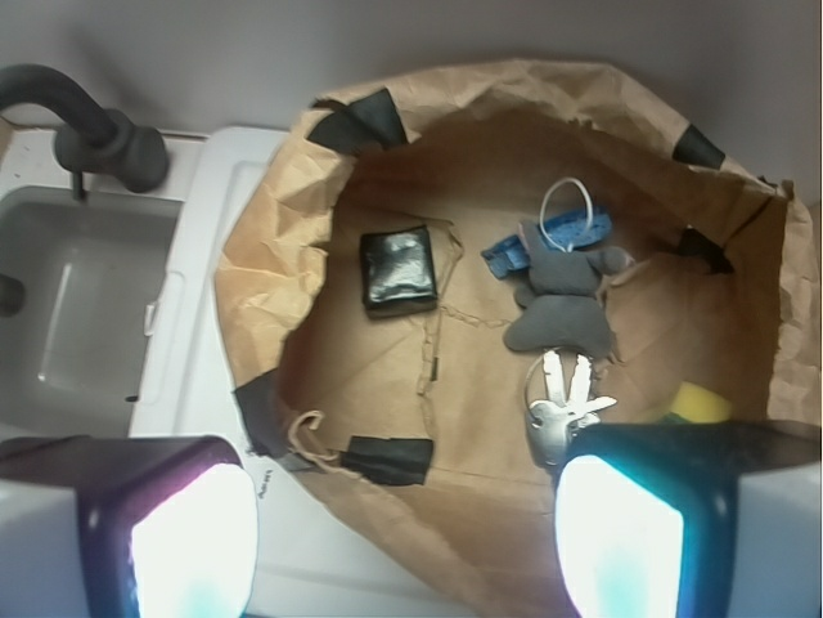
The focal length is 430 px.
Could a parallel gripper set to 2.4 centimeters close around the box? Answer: No.
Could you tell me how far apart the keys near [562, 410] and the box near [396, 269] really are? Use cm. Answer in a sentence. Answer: My estimate is 12.6 centimeters.
